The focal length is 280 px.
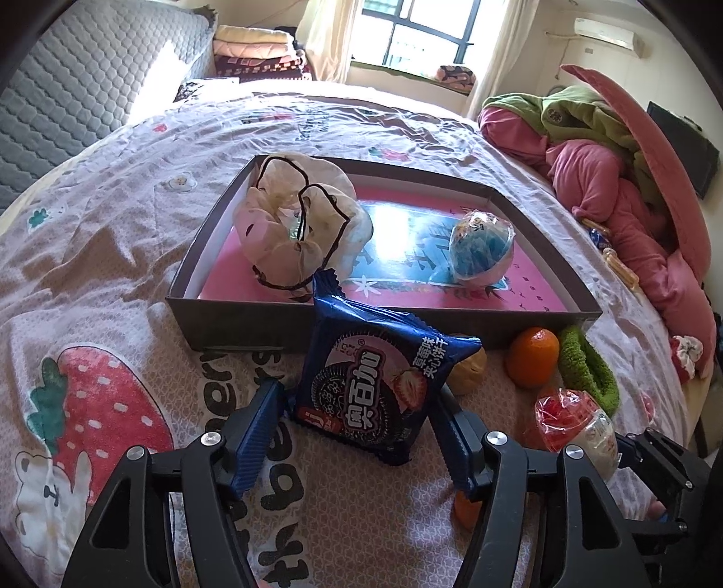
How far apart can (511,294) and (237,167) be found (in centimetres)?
32.8

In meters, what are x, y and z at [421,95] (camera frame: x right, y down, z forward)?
(0.650, -2.170, 2.155)

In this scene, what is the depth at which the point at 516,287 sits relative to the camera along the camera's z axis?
211 millimetres

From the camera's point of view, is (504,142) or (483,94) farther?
(483,94)

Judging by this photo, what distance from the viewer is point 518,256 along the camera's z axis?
25.0cm

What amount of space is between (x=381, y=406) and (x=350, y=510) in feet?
0.17

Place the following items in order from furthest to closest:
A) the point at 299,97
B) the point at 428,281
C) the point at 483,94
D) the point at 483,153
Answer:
the point at 483,94, the point at 299,97, the point at 483,153, the point at 428,281

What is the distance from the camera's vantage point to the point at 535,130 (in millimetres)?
661

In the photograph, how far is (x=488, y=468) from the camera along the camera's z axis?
0.07 m

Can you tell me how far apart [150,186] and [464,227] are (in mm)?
310

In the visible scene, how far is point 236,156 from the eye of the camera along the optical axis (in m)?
0.30

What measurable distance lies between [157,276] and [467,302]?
0.741 ft

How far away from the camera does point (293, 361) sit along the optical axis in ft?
0.45

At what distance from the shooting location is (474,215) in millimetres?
181

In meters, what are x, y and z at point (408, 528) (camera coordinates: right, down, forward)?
(0.023, 0.097, 0.095)

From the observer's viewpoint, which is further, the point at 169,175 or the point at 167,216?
the point at 169,175

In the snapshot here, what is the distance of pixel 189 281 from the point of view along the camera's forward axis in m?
0.14
